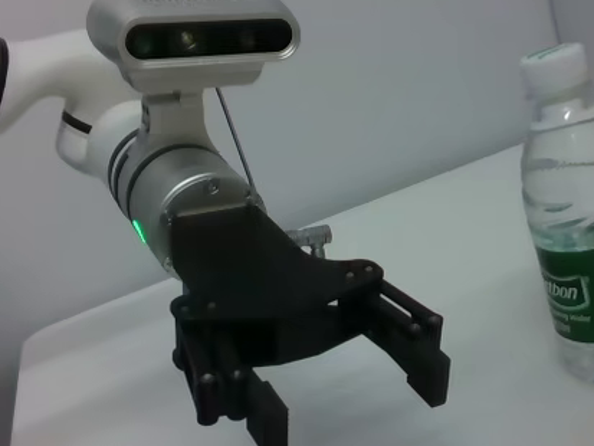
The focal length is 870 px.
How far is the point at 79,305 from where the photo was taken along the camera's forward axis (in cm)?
88.1

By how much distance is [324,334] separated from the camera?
39.7 centimetres

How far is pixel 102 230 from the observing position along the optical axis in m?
0.869

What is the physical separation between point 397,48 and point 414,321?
552 millimetres

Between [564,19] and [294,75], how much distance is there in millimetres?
290

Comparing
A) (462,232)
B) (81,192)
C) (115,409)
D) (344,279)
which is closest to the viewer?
(344,279)

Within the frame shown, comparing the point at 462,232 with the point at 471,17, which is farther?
the point at 471,17

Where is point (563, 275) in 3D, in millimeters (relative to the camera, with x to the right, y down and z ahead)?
(138, 27, 443)

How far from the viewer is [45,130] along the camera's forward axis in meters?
0.833

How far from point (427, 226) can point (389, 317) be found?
0.396 m

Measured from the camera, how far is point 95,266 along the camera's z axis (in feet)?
2.875

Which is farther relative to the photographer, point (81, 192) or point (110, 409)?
point (81, 192)

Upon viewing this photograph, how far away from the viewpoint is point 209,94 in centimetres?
86.1

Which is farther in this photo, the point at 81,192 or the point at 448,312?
the point at 81,192

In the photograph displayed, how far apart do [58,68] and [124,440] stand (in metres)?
0.242

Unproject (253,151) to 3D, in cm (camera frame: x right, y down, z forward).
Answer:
(-4.4, -7.2, 88.9)

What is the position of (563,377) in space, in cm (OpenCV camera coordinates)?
(14.9, 8.7, 48.0)

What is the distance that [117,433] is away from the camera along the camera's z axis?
594 millimetres

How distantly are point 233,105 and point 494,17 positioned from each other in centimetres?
28.9

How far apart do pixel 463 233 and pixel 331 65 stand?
24.6 centimetres

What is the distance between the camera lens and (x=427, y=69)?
2.978 feet

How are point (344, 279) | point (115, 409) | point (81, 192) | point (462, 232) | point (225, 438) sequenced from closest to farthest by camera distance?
point (344, 279) → point (225, 438) → point (115, 409) → point (462, 232) → point (81, 192)

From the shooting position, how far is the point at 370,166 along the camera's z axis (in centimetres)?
92.4
